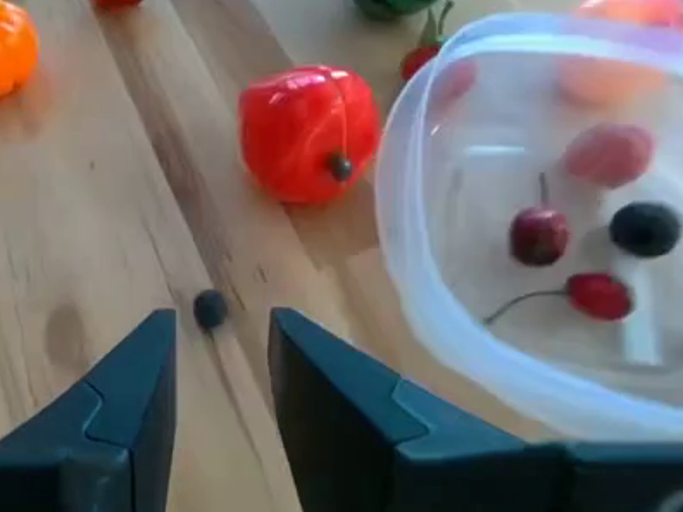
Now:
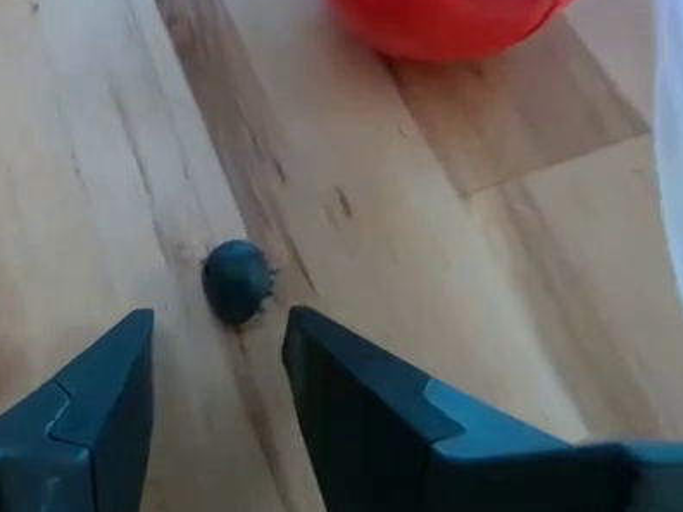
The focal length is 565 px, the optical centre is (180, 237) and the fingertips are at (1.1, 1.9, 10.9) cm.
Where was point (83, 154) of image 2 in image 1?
[126, 247]
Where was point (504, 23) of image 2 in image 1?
[328, 190]
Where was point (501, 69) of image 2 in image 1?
[335, 205]
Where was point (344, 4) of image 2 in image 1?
[258, 178]
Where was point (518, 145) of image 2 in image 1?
[342, 244]
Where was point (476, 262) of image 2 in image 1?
[324, 302]
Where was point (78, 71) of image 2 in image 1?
[120, 204]
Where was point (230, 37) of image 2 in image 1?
[202, 187]
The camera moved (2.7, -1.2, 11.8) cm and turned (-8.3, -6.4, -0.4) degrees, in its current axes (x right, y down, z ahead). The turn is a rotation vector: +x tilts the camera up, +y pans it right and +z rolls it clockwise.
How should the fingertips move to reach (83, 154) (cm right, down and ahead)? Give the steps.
Match in image 1: (126, 247)
Lens distortion: small
With the camera's turn undone = (126, 247) rotated by (8.3, 6.4, 0.4) degrees = (189, 165)
Parallax in x = 189 - 83 = 106 px
Pixels from centre = 189 - 180 = 9 px
Depth = (focal length × move right - pixels from centre × move ahead) / parallax = (565 × 2.7 - 9 × 11.8) / 106 = (1525.5 - 106.2) / 106 = 1419.3 / 106 = 13.4 cm
Right of the camera = (x - centre x) × depth / focal length = (83 - 180) × 13.4 / 565 = -2.3 cm
Down from the camera = (y - centre y) × depth / focal length = (154 - 237) × 13.4 / 565 = -2.0 cm
Offset = (right, down, depth) - fingertips = (-2.3, -2.0, 13.4) - (1.1, 1.9, 10.9) = (-3.4, -3.9, 2.5) cm
Is that point where the fingertips would close? no
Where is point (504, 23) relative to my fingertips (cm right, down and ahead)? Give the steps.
Match in image 1: (328, 190)
Lens distortion: small
With the camera's turn undone = (328, 190) rotated by (8.3, 6.4, 0.4) degrees = (403, 104)
Parallax in x = 403 - 504 = -101 px
Pixels from centre = 403 - 180 = 223 px
Depth = (focal length × move right - pixels from centre × move ahead) / parallax = (565 × 2.7 - 223 × 11.8) / (-101) = (1525.5 - 2631.4) / (-101) = -1105.9 / (-101) = 10.9 cm
Right of the camera = (x - centre x) × depth / focal length = (504 - 180) × 10.9 / 565 = 6.3 cm
Down from the camera = (y - centre y) × depth / focal length = (23 - 237) × 10.9 / 565 = -4.1 cm
Offset = (right, down, depth) - fingertips = (6.3, -4.1, 10.9) - (1.1, 1.9, 10.9) = (5.2, -6.0, 0.0) cm
Is that point where the fingertips would close? no
